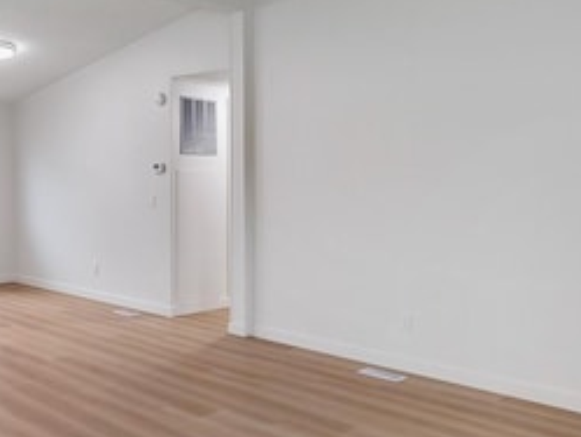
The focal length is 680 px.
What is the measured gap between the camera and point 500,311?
4295mm

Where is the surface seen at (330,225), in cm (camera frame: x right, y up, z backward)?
(25, -4, -497)

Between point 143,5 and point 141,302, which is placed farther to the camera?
point 141,302

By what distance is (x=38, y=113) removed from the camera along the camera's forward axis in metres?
7.42

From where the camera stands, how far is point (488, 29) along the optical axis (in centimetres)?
423

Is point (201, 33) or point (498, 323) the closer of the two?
point (498, 323)

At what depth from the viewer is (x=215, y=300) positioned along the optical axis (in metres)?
6.54

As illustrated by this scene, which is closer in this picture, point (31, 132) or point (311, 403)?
point (311, 403)

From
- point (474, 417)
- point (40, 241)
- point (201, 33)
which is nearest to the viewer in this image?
point (474, 417)

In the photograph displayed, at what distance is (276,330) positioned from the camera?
209 inches

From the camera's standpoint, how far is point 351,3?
478cm

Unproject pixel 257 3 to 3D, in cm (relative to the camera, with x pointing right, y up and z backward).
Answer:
(-28, 168, -527)

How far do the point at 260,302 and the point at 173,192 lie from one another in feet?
4.40

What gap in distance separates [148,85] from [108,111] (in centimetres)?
63

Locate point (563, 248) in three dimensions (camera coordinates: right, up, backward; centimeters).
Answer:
(146, -16, -406)

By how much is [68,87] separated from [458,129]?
4.38 m

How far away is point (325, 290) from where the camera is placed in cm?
502

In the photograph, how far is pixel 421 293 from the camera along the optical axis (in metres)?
4.59

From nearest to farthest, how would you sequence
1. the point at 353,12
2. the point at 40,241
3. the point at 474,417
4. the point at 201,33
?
1. the point at 474,417
2. the point at 353,12
3. the point at 201,33
4. the point at 40,241

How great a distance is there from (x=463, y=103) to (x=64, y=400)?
9.72ft

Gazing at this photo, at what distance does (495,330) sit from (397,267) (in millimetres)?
704

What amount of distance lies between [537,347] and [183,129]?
11.2 ft

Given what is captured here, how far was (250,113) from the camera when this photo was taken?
5.34 metres
